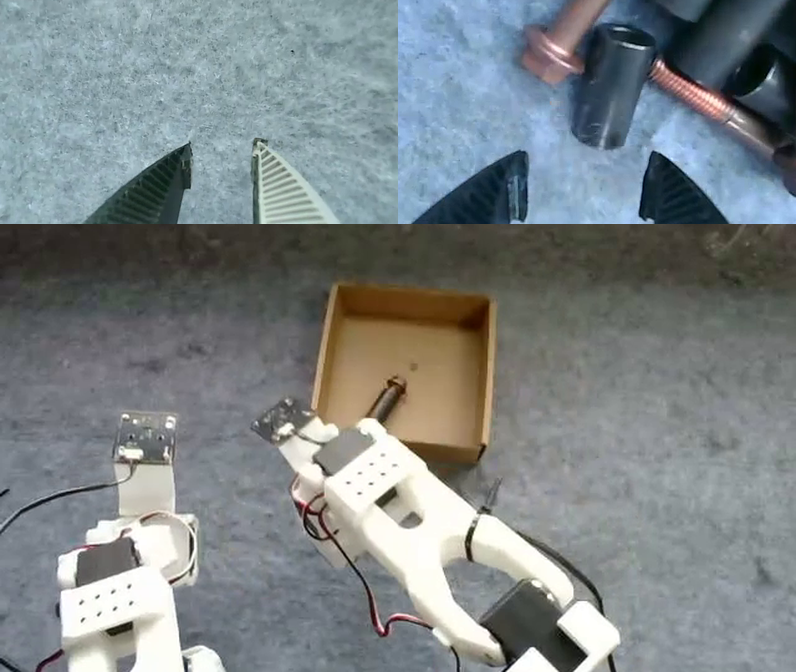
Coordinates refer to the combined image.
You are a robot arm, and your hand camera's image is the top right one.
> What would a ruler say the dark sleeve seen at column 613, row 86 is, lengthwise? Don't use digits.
four centimetres
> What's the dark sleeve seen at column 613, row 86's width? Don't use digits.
two centimetres
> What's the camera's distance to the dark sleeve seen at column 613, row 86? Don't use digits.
twelve centimetres
